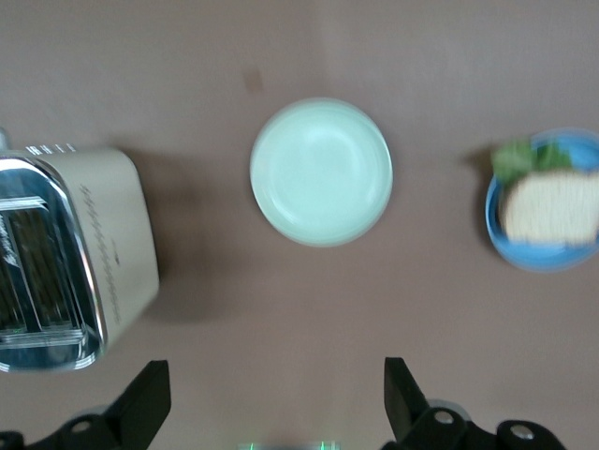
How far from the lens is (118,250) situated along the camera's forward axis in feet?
1.47

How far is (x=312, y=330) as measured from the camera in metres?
0.61

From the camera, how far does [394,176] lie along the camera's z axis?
0.54 meters

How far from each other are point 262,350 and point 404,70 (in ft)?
1.61

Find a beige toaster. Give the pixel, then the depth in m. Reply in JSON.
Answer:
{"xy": [66, 253], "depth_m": 0.381}

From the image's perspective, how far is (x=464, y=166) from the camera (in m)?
0.53

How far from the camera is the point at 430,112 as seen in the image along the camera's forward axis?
51.4cm

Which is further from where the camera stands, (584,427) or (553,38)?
(584,427)

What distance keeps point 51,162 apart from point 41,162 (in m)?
0.01

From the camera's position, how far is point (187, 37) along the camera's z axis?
0.49 meters

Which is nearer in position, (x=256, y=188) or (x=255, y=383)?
(x=256, y=188)

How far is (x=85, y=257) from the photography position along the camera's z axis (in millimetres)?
389

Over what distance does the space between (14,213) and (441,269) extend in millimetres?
564

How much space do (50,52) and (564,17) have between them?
699 millimetres

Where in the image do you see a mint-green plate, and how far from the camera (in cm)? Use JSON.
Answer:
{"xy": [321, 172], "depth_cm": 53.1}

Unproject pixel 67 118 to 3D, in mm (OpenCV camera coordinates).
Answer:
(-339, -160, 520)

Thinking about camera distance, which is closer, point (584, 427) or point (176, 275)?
point (176, 275)

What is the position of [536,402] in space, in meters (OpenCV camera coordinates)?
(0.418, 0.309, 0.641)

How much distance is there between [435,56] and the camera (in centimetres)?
49.4
